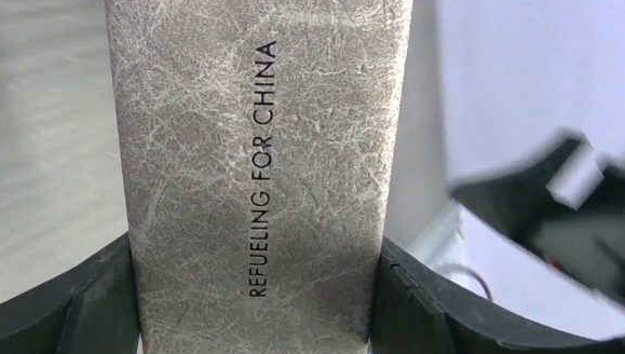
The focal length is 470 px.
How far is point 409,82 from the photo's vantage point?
26.57 inches

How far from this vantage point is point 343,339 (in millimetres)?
123

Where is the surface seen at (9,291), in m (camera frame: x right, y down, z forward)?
(-0.193, 0.073, 0.274)

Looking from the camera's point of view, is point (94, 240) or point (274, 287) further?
point (94, 240)

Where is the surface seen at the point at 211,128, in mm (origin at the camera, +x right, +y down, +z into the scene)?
(-22, -11, 101)

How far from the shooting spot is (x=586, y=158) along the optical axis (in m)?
0.396

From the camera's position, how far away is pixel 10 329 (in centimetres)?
6.3

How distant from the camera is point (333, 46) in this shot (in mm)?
97

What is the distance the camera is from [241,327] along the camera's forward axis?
119 mm

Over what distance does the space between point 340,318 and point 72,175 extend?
9.84 inches

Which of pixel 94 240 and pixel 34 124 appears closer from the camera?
pixel 34 124

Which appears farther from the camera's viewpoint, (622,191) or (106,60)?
(622,191)

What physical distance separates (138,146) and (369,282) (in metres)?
0.065

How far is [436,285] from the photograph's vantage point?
9.6 cm

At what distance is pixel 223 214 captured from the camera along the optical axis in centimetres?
10.8

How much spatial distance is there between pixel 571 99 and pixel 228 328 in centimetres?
72.0

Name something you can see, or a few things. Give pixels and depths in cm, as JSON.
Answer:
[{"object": "grey-tan case", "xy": [235, 81], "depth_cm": 9.8}]
